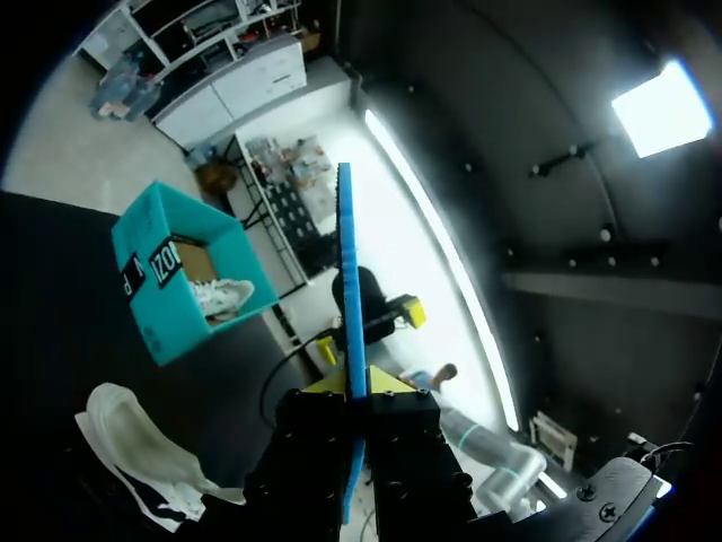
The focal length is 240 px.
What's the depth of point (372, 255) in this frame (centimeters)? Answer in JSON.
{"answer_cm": 322}
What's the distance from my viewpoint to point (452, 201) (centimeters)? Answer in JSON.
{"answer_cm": 300}
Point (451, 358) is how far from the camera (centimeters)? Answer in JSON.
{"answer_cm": 338}
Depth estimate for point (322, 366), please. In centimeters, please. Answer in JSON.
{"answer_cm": 317}
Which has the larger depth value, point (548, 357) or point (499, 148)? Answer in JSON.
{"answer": "point (548, 357)"}
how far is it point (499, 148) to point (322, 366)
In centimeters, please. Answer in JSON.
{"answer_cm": 360}
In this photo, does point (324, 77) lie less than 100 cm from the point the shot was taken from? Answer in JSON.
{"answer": false}
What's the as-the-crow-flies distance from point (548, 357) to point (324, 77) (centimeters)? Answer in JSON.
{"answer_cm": 535}
